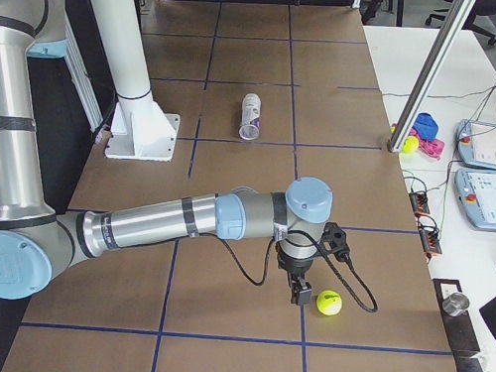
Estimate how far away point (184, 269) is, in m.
1.139
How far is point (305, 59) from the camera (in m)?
1.826
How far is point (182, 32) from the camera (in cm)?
196.2
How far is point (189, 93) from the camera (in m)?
1.646
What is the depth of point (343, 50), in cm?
187.5
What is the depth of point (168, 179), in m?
1.352
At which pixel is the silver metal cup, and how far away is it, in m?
(456, 304), 1.083 m
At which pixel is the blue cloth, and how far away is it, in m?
(426, 126), 1.648 m
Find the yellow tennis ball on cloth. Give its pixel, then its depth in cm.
(411, 144), 155.1 cm
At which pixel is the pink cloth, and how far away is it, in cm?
(435, 147), 157.9 cm
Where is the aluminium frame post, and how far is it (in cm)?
(425, 87), 119.9 cm
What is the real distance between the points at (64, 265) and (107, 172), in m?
0.782
